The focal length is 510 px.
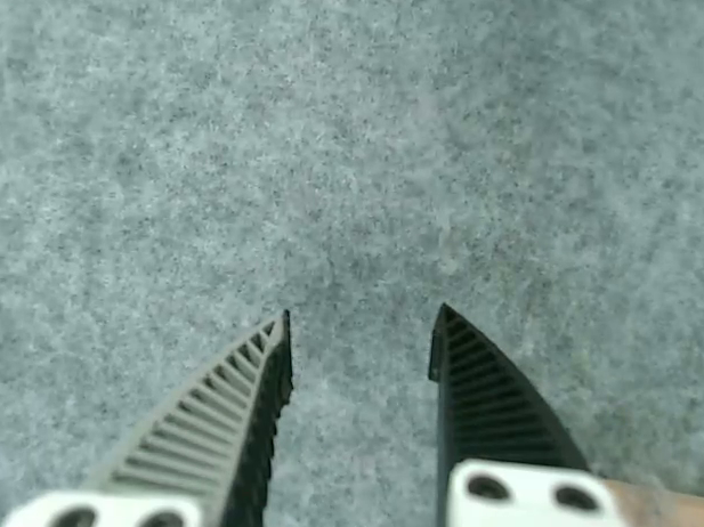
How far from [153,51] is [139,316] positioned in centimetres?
8.0

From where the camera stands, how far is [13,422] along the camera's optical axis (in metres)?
0.152

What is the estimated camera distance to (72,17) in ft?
0.507

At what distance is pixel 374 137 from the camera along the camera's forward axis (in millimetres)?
160

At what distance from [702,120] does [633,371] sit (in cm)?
8.4

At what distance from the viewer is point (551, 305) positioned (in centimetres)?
16.3

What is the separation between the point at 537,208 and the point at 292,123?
0.266 feet

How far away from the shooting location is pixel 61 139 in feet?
0.502

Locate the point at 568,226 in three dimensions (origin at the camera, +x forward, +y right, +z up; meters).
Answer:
(0.164, 0.068, 0.012)

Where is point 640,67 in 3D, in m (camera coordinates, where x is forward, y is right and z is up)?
(0.166, 0.092, 0.063)

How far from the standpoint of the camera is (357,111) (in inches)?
6.27

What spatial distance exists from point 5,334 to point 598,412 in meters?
0.181

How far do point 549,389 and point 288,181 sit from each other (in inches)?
4.09

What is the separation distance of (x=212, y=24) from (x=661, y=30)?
142 millimetres

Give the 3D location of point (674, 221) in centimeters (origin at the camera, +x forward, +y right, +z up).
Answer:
(16.6, 10.3, 1.3)

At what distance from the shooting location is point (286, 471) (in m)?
0.157

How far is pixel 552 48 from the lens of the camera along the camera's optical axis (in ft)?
0.538

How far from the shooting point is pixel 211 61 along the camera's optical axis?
0.157 meters
